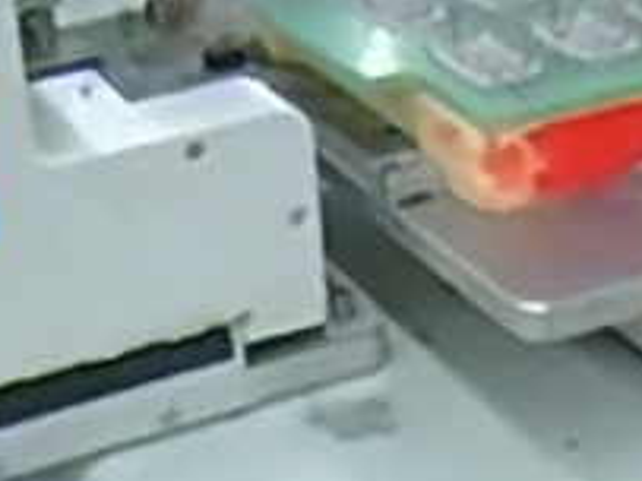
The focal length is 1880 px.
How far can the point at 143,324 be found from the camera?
504 mm

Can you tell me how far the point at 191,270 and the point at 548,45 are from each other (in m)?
0.12

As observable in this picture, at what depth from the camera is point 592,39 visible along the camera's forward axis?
1.745ft

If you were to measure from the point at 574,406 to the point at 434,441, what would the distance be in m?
0.04

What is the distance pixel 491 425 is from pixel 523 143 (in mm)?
78

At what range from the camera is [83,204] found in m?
0.48

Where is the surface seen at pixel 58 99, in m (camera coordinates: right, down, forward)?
(-0.072, -0.039, 0.516)

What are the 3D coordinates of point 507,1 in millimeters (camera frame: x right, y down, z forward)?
(56, -72, 565)

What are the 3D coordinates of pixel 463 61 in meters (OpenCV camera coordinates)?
(0.039, -0.049, 0.516)

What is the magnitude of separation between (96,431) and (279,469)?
2.00 inches

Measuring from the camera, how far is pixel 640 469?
48.7cm

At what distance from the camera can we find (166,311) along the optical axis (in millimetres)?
505

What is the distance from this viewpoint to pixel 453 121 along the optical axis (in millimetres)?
506

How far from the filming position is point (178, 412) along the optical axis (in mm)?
513

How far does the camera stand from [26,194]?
0.48 meters

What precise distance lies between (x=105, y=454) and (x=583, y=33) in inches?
7.03

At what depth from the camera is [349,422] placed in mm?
519

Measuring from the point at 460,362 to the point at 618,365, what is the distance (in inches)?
1.77
